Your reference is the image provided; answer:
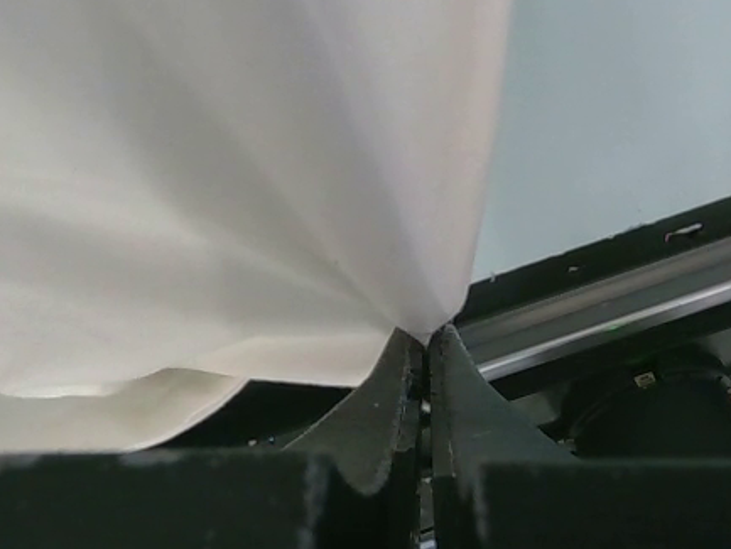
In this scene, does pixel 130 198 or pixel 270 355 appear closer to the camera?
pixel 130 198

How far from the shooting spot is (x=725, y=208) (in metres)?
0.217

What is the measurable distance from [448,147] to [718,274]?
0.459 ft

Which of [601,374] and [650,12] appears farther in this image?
[601,374]

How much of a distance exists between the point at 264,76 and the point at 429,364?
6.9 cm

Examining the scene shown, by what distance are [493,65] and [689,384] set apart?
14.9cm

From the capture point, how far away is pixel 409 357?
12.0 cm

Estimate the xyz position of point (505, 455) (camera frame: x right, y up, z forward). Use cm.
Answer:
(1.7, -2.1, 7.7)

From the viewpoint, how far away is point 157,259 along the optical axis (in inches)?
6.67

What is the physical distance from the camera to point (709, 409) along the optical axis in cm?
22.0

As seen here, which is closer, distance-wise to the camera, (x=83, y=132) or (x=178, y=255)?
(x=83, y=132)

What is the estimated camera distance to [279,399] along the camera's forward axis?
0.793 ft

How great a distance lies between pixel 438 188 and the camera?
0.515 feet

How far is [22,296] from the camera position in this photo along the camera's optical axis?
0.167 meters

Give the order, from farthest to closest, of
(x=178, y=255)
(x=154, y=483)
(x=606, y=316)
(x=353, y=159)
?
1. (x=606, y=316)
2. (x=178, y=255)
3. (x=353, y=159)
4. (x=154, y=483)

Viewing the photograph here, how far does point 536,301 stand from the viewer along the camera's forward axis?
0.796 ft

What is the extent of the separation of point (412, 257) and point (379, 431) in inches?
2.97

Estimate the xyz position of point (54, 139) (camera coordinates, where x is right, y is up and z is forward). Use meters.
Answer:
(-0.067, 0.029, 0.149)

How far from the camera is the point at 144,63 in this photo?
0.140 metres

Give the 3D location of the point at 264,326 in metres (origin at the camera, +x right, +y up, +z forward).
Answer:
(-0.027, -0.014, 0.182)

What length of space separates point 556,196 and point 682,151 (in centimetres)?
3.9

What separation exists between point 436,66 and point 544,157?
2.10 inches

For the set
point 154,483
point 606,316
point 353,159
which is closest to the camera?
point 154,483
